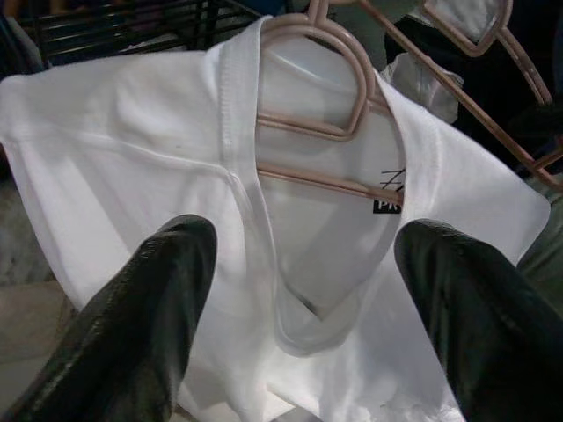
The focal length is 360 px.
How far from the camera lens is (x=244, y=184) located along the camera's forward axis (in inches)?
9.12

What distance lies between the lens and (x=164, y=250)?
0.08m

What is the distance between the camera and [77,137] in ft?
0.74

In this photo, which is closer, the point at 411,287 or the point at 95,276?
the point at 411,287

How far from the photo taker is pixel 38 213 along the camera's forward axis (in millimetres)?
265

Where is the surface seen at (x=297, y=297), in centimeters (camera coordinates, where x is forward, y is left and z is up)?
(35.5, -1.5, -8.7)

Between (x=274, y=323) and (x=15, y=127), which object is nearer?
(x=15, y=127)

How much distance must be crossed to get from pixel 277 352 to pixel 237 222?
16.2 cm

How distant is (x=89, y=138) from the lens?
22.4 centimetres

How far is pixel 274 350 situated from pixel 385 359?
0.11 meters

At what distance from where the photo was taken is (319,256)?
0.977 feet

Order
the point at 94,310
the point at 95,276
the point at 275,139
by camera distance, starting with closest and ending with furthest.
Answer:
1. the point at 94,310
2. the point at 275,139
3. the point at 95,276

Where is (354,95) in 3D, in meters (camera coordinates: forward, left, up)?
(0.199, -0.040, 0.065)

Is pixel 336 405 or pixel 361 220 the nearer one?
pixel 361 220

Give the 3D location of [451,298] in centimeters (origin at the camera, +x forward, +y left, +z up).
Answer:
(7.5, -3.6, -1.9)

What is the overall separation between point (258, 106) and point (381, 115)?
0.234 ft

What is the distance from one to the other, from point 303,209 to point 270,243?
37 mm

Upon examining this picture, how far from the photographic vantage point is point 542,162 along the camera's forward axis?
0.37 metres

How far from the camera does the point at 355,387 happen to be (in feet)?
1.30

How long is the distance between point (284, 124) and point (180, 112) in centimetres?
6.1

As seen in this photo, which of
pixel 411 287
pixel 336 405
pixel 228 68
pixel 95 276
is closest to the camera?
pixel 411 287

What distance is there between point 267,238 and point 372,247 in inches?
3.27

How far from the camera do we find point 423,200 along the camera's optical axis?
0.23m
